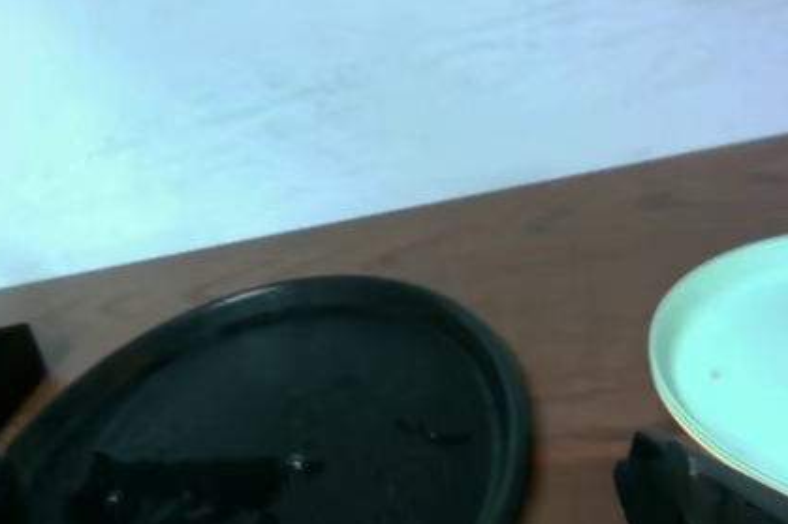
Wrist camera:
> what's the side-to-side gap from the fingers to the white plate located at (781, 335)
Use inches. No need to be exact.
Right 10 in
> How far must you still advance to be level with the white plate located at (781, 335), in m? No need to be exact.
0.20 m
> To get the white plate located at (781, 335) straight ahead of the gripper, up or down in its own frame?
Down
